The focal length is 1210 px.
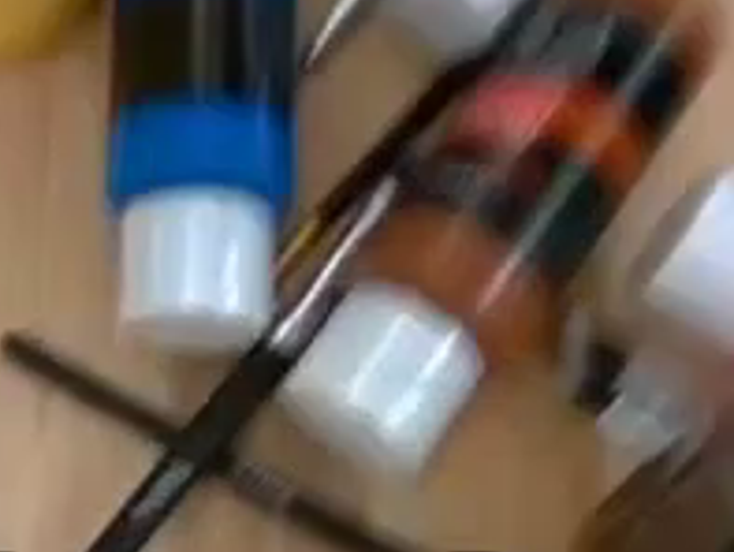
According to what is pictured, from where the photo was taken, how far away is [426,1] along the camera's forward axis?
22.9cm

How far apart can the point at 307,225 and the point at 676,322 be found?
67 millimetres

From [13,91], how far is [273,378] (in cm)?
7.8

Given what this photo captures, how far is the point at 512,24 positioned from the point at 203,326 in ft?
0.265

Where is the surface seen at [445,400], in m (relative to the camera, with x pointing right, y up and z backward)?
(0.012, -0.021, -0.203)

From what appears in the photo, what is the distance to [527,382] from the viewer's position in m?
0.234

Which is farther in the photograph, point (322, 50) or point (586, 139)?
point (322, 50)

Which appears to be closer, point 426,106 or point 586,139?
point 586,139

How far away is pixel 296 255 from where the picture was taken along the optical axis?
229mm

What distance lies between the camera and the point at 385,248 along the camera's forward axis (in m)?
0.207

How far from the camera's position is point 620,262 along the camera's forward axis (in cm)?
24.5

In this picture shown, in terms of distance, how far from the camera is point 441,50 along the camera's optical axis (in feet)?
0.779

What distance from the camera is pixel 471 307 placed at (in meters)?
0.204

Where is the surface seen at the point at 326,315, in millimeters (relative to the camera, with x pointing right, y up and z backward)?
(-8, -7, -220)

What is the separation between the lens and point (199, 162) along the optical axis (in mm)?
203

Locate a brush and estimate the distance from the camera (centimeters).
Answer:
(210, 445), 21.0 centimeters
